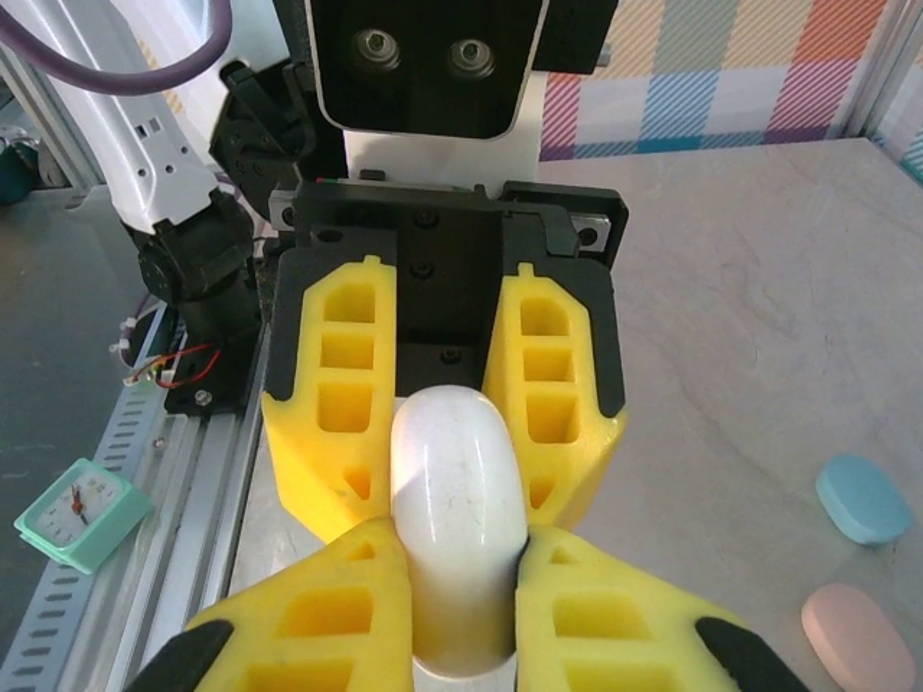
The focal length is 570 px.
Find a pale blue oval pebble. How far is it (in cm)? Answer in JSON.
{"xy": [860, 498], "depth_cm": 37.3}
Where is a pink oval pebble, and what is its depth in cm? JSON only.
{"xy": [854, 637], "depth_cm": 31.9}
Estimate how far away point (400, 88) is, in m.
0.110
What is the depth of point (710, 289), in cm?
54.7
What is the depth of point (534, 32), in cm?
9.9
